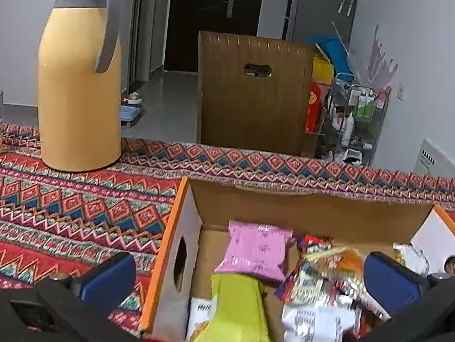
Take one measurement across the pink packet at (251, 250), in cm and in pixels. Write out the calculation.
True size ≈ 6.4 cm
Edge pixels: (227, 246), (285, 257)
Size in pixels = sqrt((285 - 227)^2 + (257 - 246)^2) = 59 px
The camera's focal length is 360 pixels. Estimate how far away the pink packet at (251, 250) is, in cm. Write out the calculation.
Depth = focal length * true size / size in pixels = 360 * 6.4 / 59 = 39.1 cm
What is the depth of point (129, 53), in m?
3.354
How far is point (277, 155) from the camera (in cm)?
66.0
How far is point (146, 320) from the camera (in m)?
0.214
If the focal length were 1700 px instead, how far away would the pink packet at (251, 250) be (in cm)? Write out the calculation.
Depth = focal length * true size / size in pixels = 1700 * 6.4 / 59 = 184.4 cm
